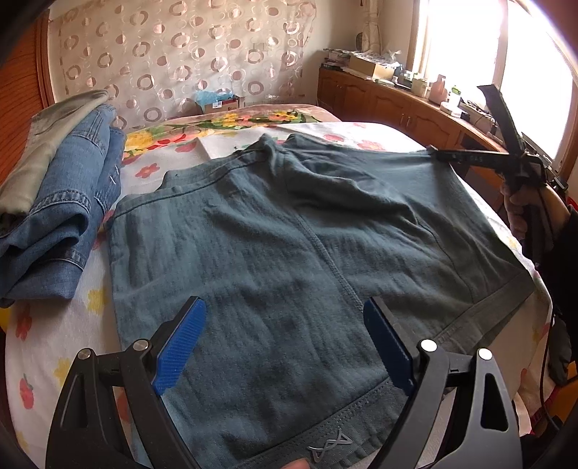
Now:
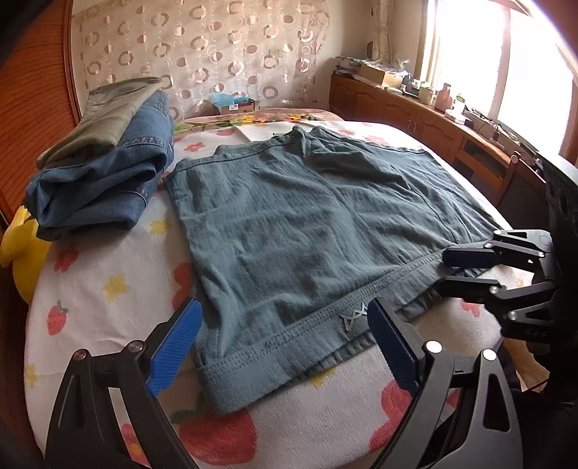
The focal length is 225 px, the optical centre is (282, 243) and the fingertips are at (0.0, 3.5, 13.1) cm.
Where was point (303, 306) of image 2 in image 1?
[258, 443]
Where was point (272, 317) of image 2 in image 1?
[220, 452]
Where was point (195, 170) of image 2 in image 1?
[135, 215]
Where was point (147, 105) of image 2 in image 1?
[73, 137]
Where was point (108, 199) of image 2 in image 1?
[39, 270]
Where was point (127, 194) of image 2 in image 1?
[56, 263]
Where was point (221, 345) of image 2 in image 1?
out of view
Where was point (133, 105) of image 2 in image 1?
[49, 145]
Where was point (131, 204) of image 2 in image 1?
[61, 276]
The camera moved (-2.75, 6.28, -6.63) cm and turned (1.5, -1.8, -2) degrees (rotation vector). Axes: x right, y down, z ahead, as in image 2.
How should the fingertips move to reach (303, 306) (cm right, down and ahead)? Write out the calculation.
Same point in image 1: (258, 443)
Lens distortion: too large to triangulate
Depth ≈ 14.8 cm
Right of the camera ≈ 1.5 cm
Down from the camera ≈ 4.3 cm
Offset = (right, down, depth) − fingertips = (1.5, 4.3, 14.8) − (0.0, 3.5, 13.1) = (1.5, 0.8, 1.7) cm
Would closing now pinch that exact spot? maybe
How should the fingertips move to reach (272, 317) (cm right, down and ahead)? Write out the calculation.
Same point in image 1: (220, 452)
Lens distortion: too large to triangulate
Depth ≈ 14.2 cm
Right of the camera ≈ -0.7 cm
Down from the camera ≈ 4.9 cm
Offset = (right, down, depth) − fingertips = (-0.7, 4.9, 14.2) − (0.0, 3.5, 13.1) = (-0.7, 1.4, 1.1) cm
Would closing now pinch that exact spot? maybe
